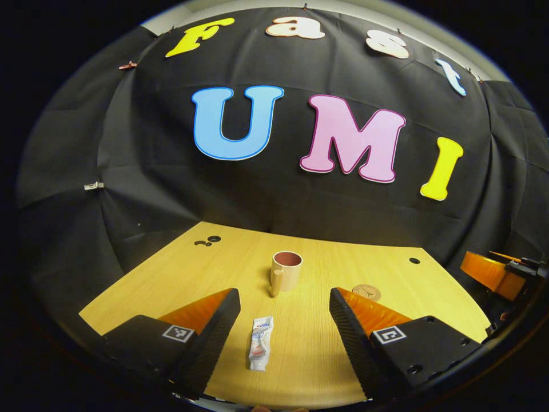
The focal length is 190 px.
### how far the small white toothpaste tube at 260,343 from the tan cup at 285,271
It comes to 201 millimeters.

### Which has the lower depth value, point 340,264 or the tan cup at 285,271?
The tan cup at 285,271 sits closer.

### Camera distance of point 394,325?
The camera is 67 millimeters from point 394,325.

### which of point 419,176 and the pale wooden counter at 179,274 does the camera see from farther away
It would be point 419,176.

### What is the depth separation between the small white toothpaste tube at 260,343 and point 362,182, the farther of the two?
325 millimeters more distance.

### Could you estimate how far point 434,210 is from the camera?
Looks like 551 millimeters.

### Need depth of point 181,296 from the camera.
It's about 360 millimeters away.

